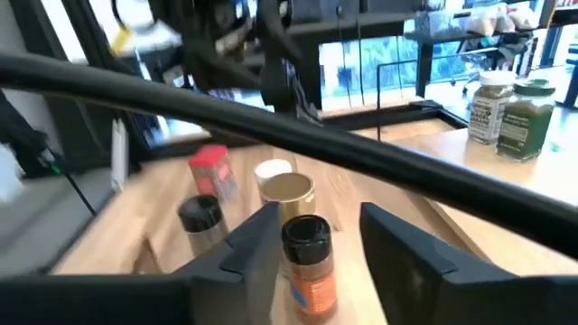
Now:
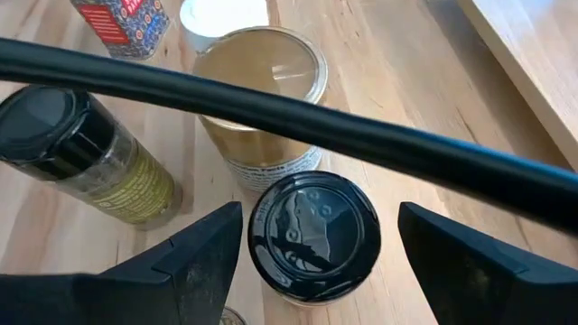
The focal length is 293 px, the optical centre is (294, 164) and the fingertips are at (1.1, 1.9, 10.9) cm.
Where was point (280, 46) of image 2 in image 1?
[295, 178]
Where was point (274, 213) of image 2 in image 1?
[291, 224]
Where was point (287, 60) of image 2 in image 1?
[297, 183]
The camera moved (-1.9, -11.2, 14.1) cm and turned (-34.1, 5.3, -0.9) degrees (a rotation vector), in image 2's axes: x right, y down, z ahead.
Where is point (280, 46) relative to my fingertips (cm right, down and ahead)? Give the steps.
In image 1: (295, 178)
Lens distortion: small
With the camera's turn undone = (295, 178) rotated by (34.1, -5.3, 0.9) degrees = (266, -15)
Shift in y = -15 − 46 = -61 px
Pixels from centre = -15 − 164 = -179 px
Depth = (focal length × move down − pixels from centre × move ahead) / shift = (293 × (-11.2) − (-179) × 14.1) / (-61) = (-3281.6 − (-2523.9)) / (-61) = -757.7 / (-61) = 12.4 cm
Right of the camera = (x − centre x) × depth / focal length = (280 − 294) × 12.4 / 293 = -0.6 cm
Down from the camera = (y − centre y) × depth / focal length = (46 − 164) × 12.4 / 293 = -5.0 cm
Offset = (right, down, depth) − fingertips = (-0.6, -5.0, 12.4) − (1.1, 1.9, 10.9) = (-1.7, -6.9, 1.5) cm
Is that point where the fingertips would close? no
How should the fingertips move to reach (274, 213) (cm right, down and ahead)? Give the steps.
In image 1: (291, 224)
Lens distortion: small
With the camera's turn undone = (291, 224) rotated by (34.1, -5.3, 0.9) degrees = (262, 42)
Shift in y = 42 − 213 = -171 px
Pixels from centre = 42 − 164 = -122 px
Depth = (focal length × move down − pixels from centre × move ahead) / shift = (293 × (-11.2) − (-122) × 14.1) / (-171) = (-3281.6 − (-1720.2)) / (-171) = -1561.4 / (-171) = 9.1 cm
Right of the camera = (x − centre x) × depth / focal length = (274 − 294) × 9.1 / 293 = -0.6 cm
Down from the camera = (y − centre y) × depth / focal length = (213 − 164) × 9.1 / 293 = 1.5 cm
Offset = (right, down, depth) − fingertips = (-0.6, 1.5, 9.1) − (1.1, 1.9, 10.9) = (-1.7, -0.4, -1.8) cm
Is that point where the fingertips would close? yes
